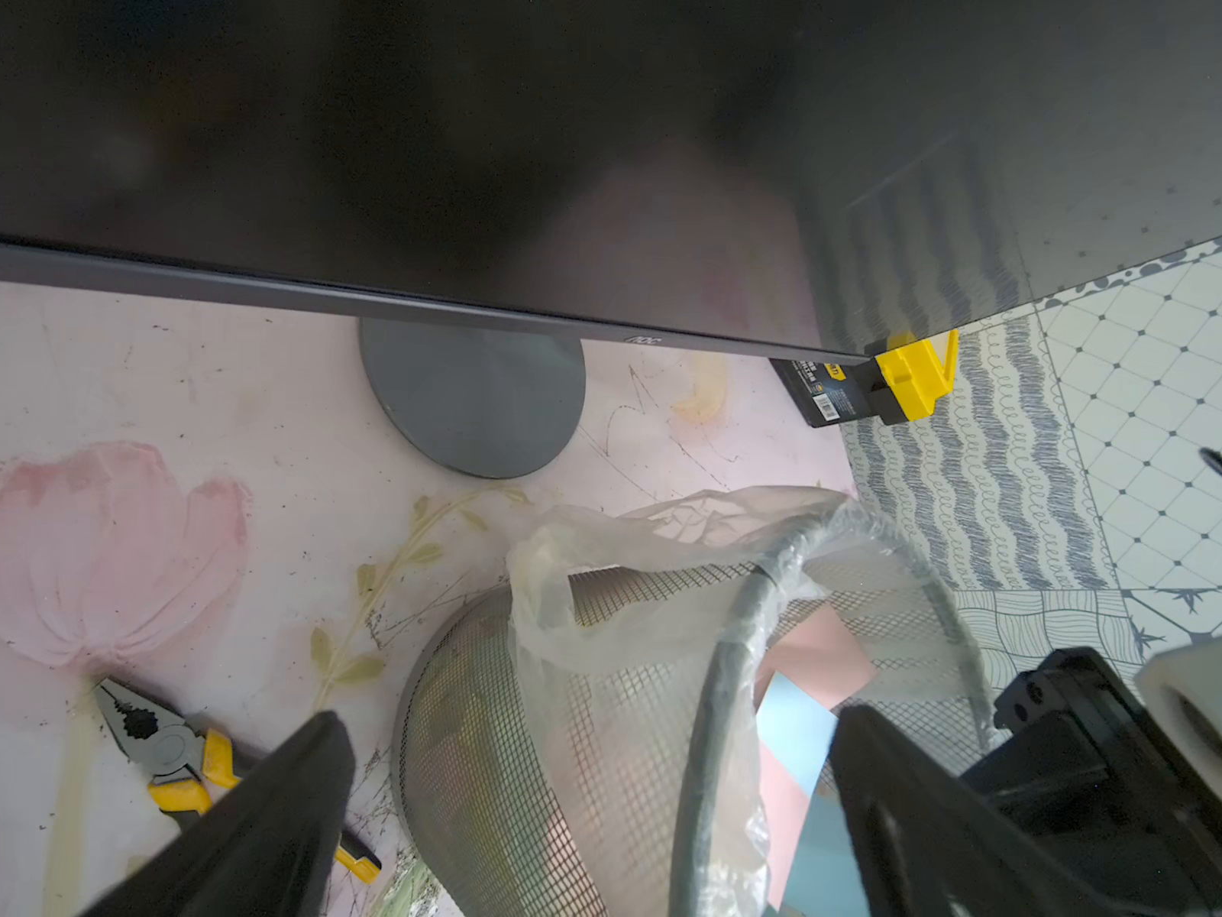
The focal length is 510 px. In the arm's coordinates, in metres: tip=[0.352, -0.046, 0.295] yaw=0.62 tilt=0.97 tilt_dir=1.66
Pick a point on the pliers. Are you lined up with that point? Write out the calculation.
Pliers: at (180, 753)
Where the gripper would land, going straight down: (312, 666)
Gap right in the image ≈ -0.055 m
Gap up in the image ≈ -0.034 m
Image right, in the arm's axes = (cos(yaw), sin(yaw)) = (cos(0.62), sin(0.62)) = (0.814, 0.581)
Image up, in the arm's axes = (-sin(yaw), cos(yaw)) = (-0.581, 0.814)
Move = gap right · image right + gap up · image up = -0.055 · (0.814, 0.581) + (-0.034) · (-0.581, 0.814) = (-0.025, -0.060) m
New position = tip + move = (0.352, -0.046) + (-0.025, -0.060) = (0.327, -0.106) m
Distance to move = √((-0.025)² + (-0.060)²) = 0.065 m
Lined up (within 0.02 m)? 0.065 ≥ 0.02, so no
